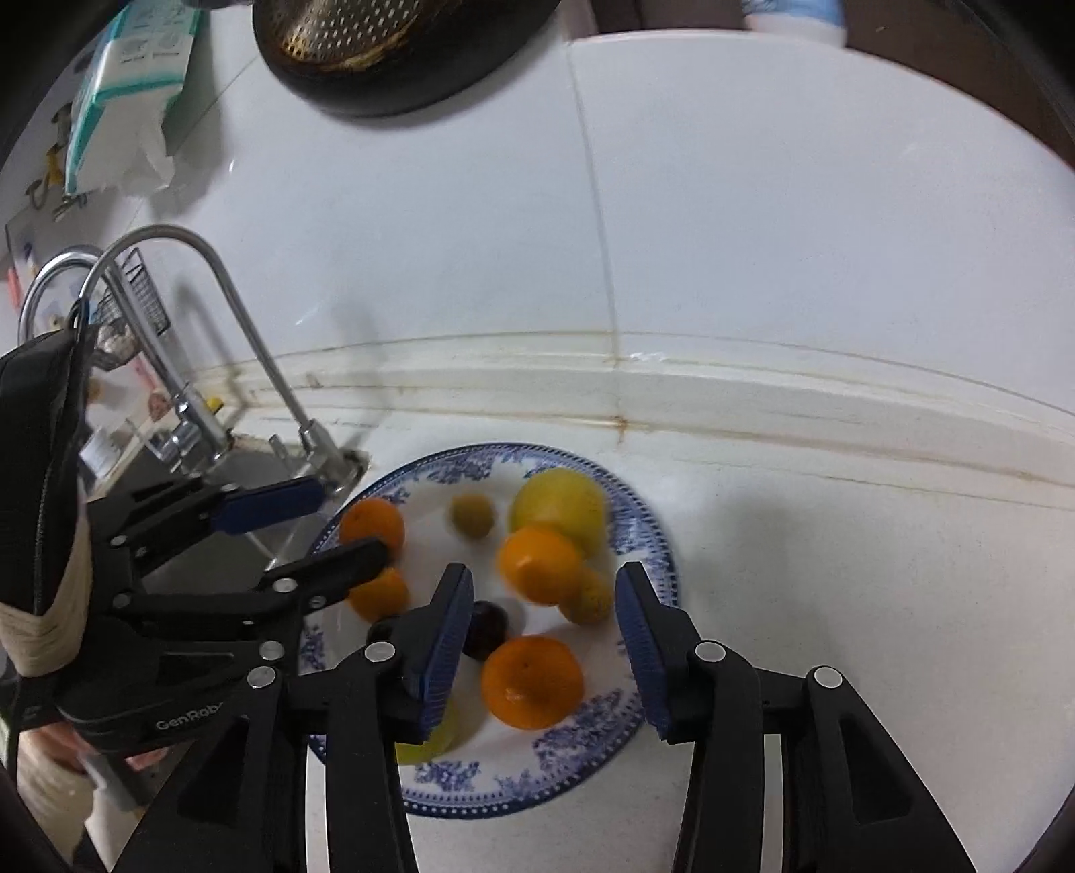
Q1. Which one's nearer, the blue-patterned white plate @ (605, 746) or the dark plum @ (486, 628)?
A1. blue-patterned white plate

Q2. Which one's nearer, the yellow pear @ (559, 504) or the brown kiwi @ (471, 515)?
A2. yellow pear

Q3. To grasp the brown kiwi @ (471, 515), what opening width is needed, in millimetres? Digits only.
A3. 27

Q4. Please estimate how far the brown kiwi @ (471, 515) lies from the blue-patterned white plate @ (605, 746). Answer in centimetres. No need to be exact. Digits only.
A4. 14

